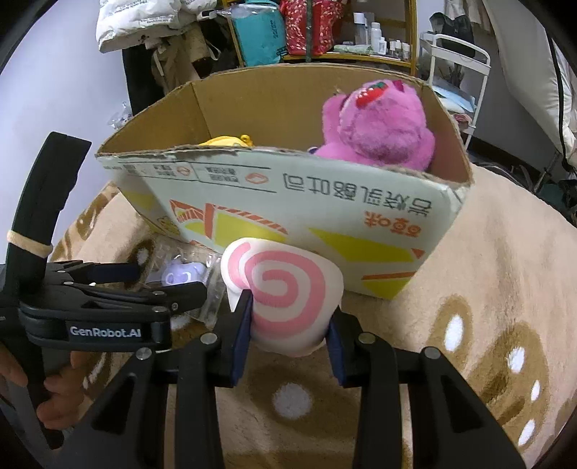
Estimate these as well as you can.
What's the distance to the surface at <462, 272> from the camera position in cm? ~14.5 cm
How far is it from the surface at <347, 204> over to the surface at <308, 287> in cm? ~4.6 cm
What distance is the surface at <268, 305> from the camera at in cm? ~10.5 cm
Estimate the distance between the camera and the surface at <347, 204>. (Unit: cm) ~8.2 cm
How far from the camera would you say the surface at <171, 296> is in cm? ~11.6 cm
